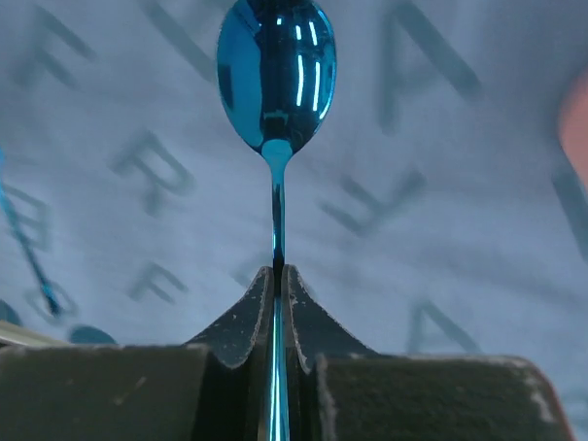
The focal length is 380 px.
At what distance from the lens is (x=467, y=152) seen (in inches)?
7.76

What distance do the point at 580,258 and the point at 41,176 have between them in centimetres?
35.8

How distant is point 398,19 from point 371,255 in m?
0.133

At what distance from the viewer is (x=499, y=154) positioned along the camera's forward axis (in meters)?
0.194

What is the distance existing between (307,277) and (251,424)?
206 mm

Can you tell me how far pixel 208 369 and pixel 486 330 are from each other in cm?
26.2

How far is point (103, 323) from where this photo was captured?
0.353 m

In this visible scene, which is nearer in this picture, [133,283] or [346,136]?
[346,136]

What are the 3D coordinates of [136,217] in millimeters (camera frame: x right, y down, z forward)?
(-114, -3, 274)

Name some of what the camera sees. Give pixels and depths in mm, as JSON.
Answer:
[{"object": "shiny blue spoon", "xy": [276, 65], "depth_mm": 122}]

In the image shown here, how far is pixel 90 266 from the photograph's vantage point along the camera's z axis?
12.46 inches

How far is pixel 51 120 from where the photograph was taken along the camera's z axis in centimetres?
25.0

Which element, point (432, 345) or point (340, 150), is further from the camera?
point (432, 345)

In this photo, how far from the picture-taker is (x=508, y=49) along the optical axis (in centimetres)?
17.1

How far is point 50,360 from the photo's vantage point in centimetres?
3.3

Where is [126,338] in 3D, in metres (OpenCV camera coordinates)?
(-0.157, 0.111, 0.354)

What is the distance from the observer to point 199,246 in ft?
0.896

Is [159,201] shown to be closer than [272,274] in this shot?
No
